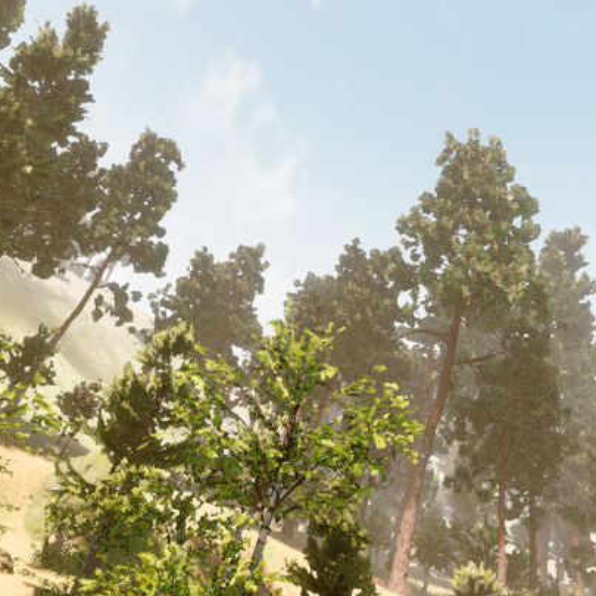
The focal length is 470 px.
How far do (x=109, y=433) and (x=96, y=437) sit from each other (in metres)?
1.56

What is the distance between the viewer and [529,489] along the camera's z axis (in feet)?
160

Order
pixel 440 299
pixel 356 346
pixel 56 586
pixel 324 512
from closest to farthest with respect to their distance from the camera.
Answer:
pixel 56 586, pixel 324 512, pixel 440 299, pixel 356 346

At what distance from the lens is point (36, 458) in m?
30.8

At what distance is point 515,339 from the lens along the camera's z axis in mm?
52346

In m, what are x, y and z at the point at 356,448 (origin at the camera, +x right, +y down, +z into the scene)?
(2.02, 5.08, 16.53)

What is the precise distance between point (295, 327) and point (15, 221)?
93.2 ft

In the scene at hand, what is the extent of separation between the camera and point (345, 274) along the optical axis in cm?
6382

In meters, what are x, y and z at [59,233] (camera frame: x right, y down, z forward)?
(-20.49, -5.70, 40.09)

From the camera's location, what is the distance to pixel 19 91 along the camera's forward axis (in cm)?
3413

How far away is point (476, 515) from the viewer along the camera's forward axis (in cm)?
7318

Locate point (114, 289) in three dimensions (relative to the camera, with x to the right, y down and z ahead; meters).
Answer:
(-17.73, -1.02, 45.32)

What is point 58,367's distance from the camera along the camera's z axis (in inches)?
2671

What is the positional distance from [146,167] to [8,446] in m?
28.1

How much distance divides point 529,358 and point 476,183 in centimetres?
2152

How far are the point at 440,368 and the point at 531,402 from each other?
1160 inches

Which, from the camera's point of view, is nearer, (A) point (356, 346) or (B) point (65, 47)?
(B) point (65, 47)

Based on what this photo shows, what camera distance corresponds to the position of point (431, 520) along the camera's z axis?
73066mm

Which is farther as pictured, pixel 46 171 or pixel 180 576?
pixel 46 171

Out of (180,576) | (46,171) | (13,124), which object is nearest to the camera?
(180,576)

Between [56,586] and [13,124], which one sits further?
[13,124]

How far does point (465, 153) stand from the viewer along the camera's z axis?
60.7 metres

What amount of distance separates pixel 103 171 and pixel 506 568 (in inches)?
2128
